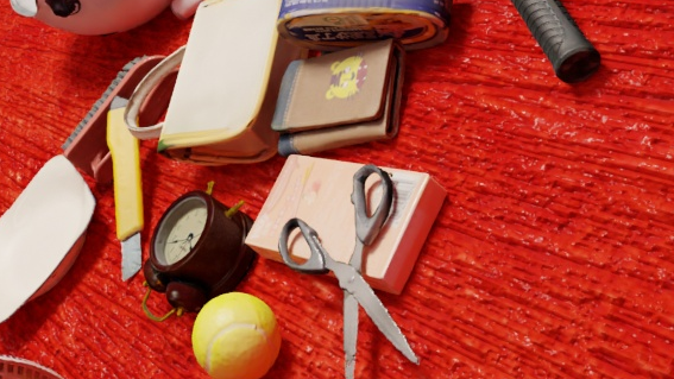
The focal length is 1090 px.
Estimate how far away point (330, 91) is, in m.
0.883
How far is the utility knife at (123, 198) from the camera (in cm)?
103.7
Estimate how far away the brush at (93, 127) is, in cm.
110.9
